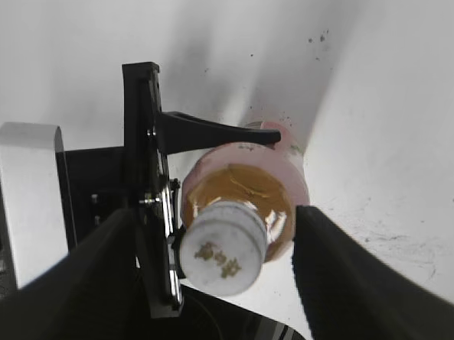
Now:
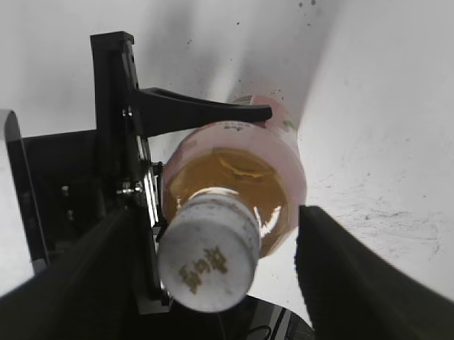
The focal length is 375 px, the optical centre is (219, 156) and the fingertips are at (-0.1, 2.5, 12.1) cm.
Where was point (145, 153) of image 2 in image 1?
[164, 169]
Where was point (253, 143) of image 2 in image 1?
[264, 161]
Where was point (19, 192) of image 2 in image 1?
[62, 195]
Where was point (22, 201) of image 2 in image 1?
[64, 204]
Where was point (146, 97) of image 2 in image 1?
[169, 119]
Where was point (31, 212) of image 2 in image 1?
[70, 214]
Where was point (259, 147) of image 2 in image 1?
[269, 165]
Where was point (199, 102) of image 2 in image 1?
[215, 125]
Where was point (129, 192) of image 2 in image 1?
[150, 202]
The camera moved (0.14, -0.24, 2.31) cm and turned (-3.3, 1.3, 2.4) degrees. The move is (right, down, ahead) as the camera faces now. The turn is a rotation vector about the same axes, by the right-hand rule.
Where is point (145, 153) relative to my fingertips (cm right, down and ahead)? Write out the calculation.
Same point in image 1: (164, 169)
Lens distortion: small
Corrected for the turn = (164, 169) rotated by (3.3, -1.3, -2.4) degrees = (155, 150)
Disparity in x = 155 - 145 = 10 px
Pixels from centre = 155 - 219 = -64 px
Depth = (focal length * move right - pixels from centre * move ahead) / disparity = (375 * 0.14 - (-64) * 2.31) / 10 = (52.5 - (-147.84)) / 10 = 200.34 / 10 = 20.0 cm
Right of the camera = (x - centre x) * depth / focal length = (145 - 219) * 20.0 / 375 = -3.9 cm
Down from the camera = (y - centre y) * depth / focal length = (153 - 156) * 20.0 / 375 = -0.2 cm
Offset = (right, down, depth) - fingertips = (-3.9, -0.2, 20.0) - (-0.1, 2.5, 12.1) = (-3.8, -2.7, 7.9) cm
Between the fingers? no
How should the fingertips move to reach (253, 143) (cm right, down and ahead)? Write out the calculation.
Same point in image 1: (264, 161)
Lens distortion: small
Corrected for the turn = (264, 161) rotated by (3.3, -1.3, -2.4) degrees = (255, 138)
Disparity in y = 138 - 143 = -5 px, too small to triangulate
Estimated depth: about 13.9 cm
Right of the camera = (x - centre x) * depth / focal length = (253 - 219) * 13.9 / 375 = 1.3 cm
Down from the camera = (y - centre y) * depth / focal length = (143 - 156) * 13.9 / 375 = -0.5 cm
Offset = (right, down, depth) - fingertips = (1.3, -0.5, 13.9) - (-0.1, 2.5, 12.1) = (1.4, -3.0, 1.8) cm
Between the fingers? no
